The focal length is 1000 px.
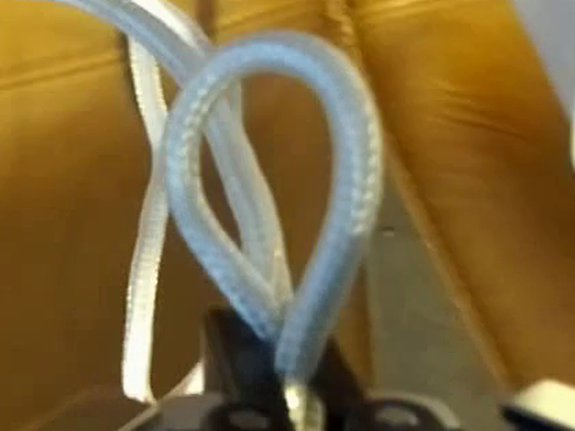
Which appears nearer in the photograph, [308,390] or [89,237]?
[308,390]

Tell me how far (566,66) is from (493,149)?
0.111 meters

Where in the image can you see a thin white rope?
[358, 173]

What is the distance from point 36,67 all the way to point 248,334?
264 millimetres

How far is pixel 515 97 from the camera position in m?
0.384

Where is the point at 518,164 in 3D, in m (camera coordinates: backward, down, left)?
(-0.372, -0.017, -0.078)

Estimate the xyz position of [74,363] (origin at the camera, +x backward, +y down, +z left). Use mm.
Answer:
(-333, 50, 72)

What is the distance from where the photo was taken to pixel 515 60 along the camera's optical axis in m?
0.390

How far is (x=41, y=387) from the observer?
0.329 metres

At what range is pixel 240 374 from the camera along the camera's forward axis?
14.2 cm

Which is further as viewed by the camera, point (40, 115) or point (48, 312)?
point (40, 115)

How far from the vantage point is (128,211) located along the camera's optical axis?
364mm

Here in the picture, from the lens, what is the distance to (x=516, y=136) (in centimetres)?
37.7

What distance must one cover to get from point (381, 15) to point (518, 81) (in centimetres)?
5.4

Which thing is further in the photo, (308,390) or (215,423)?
(308,390)

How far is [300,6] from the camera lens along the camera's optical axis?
0.386 m

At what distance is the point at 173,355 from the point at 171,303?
0.74 inches

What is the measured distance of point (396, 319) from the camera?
1.134ft
